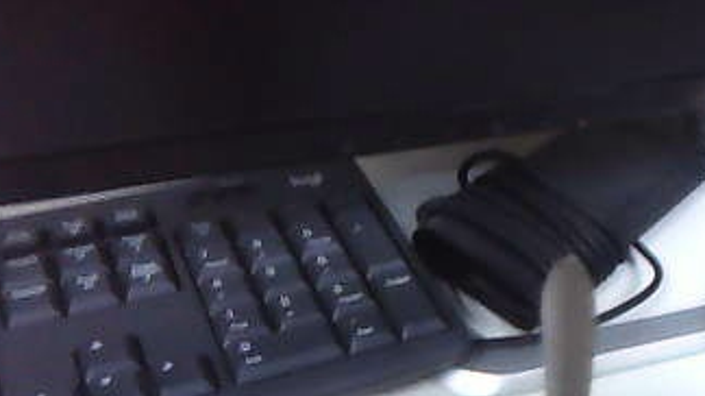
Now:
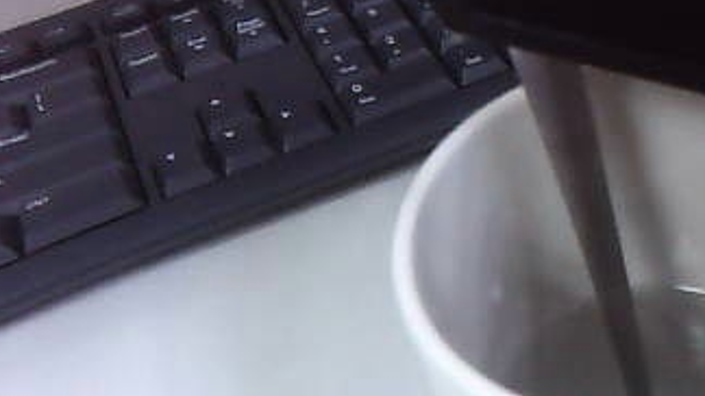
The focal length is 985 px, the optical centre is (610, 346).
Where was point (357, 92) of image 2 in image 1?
[245, 350]
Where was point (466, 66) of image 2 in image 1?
[356, 336]
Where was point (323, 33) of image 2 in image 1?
[218, 286]
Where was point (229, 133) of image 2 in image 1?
[105, 379]
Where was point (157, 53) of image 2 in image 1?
[44, 286]
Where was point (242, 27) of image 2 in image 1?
[136, 270]
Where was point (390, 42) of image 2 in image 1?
[285, 303]
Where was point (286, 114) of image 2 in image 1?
[167, 365]
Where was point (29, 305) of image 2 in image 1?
out of view
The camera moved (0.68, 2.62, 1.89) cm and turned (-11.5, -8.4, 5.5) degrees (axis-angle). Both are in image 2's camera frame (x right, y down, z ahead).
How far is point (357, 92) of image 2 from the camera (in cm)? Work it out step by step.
Match in image 1: (245, 350)
Lens distortion: small
Without the rotation = (245, 350) rotated by (11.5, 8.4, -5.5) degrees = (390, 181)
Shift in y = 181 - 92 = 89 px
Pixels from centre = 181 - 346 = -165 px
Depth = (focal length · move down - pixels from centre · move ahead) / shift = (985 · 2.62 - (-165) · 1.89) / 89 = (2580.7 - (-311.85)) / 89 = 2892.55 / 89 = 32.5 cm
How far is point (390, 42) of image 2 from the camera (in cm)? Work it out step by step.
Match in image 1: (285, 303)
Lens distortion: small
Without the rotation = (285, 303) rotated by (11.5, 8.4, -5.5) degrees = (421, 130)
Shift in y = 130 - 42 = 88 px
Pixels from centre = 130 - 346 = -216 px
Depth = (focal length · move down - pixels from centre · move ahead) / shift = (985 · 2.62 - (-216) · 1.89) / 88 = (2580.7 - (-408.24)) / 88 = 2988.94 / 88 = 34.0 cm
